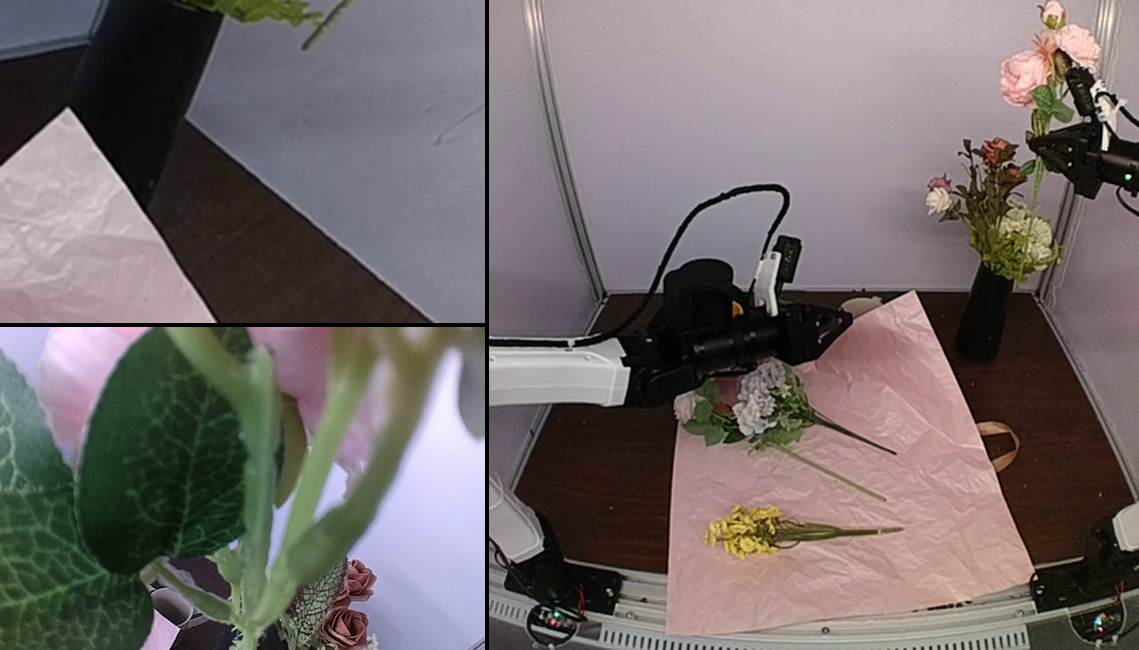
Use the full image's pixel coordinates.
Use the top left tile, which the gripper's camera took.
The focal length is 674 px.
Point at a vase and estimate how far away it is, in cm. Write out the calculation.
Position in the image: (135, 81)
Endpoints: (79, 66), (187, 110)
Size in the image = √((187 − 79)² + (110 − 66)²) = 117 px
Actual size ≈ 8.3 cm
Distance = focal length × actual size / size in the image = 674 × 8.3 / 117 = 47.8 cm
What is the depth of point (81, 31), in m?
0.792
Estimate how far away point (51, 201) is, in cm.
26.5
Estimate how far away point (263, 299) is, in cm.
56.7
